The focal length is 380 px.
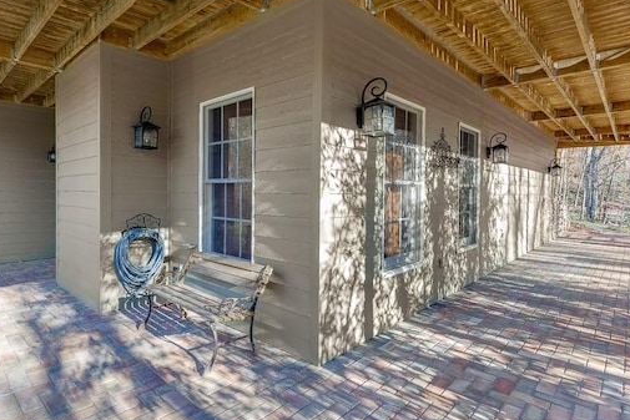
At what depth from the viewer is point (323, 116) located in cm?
285

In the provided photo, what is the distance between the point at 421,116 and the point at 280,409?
10.9 ft

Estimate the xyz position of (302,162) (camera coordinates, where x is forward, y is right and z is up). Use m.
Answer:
(2.95, -0.11, 0.38)

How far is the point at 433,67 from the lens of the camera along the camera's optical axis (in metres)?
4.50

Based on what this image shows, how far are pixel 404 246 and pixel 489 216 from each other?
116 inches

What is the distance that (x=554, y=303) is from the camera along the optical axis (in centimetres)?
488

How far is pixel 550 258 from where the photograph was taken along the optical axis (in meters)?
8.24

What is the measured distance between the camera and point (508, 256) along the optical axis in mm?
7588

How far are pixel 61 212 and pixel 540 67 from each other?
22.7 ft

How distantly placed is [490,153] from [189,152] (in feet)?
15.4

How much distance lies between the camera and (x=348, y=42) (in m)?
3.10

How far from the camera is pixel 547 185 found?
10539 millimetres

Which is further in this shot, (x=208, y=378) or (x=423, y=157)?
(x=423, y=157)

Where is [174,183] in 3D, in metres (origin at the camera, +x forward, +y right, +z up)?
(4.31, -1.67, 0.31)

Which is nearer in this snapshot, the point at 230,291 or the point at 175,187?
the point at 230,291

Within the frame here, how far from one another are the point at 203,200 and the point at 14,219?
479 cm

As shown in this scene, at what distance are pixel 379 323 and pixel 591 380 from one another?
1.56 metres

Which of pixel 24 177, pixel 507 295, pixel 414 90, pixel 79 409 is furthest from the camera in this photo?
pixel 24 177

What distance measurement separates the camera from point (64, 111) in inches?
184

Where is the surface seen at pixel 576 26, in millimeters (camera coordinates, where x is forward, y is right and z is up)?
(3851, 2564, 1814)

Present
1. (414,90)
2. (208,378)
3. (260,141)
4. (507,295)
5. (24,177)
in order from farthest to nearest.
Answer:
1. (24,177)
2. (507,295)
3. (414,90)
4. (260,141)
5. (208,378)

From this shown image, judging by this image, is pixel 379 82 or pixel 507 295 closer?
pixel 379 82

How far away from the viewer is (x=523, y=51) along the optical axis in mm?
4926
